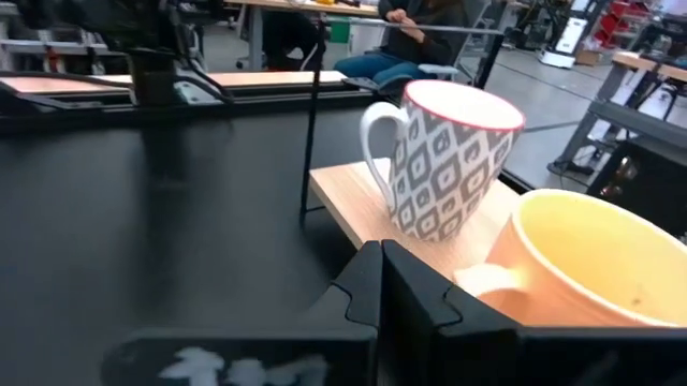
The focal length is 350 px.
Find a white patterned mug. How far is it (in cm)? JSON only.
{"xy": [458, 124], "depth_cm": 20.9}
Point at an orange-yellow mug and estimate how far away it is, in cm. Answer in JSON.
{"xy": [585, 266], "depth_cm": 18.7}
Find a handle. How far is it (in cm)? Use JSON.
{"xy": [483, 279], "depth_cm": 14.2}
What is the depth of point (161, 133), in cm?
41.4
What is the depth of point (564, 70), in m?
3.832
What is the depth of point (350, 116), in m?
0.561
